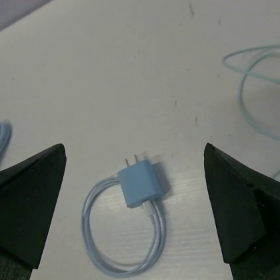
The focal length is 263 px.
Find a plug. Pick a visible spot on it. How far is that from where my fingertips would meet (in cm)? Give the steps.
Where the fingertips would meet: at (133, 151), depth ≈ 14.9 cm
Plug: at (141, 183), depth ≈ 30.4 cm
Forward = object depth - fingertip depth = 30.4 - 14.9 = 15.5 cm
Right of the fingertips ≈ 0.4 cm
Down from the fingertips ≈ 5.7 cm
Distance = sqrt(forward^2 + right^2 + down^2) = sqrt(15.5^2 + 0.4^2 + 5.7^2) = 16.5 cm
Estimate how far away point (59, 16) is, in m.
0.517
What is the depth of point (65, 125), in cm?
41.9
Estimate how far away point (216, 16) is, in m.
0.350
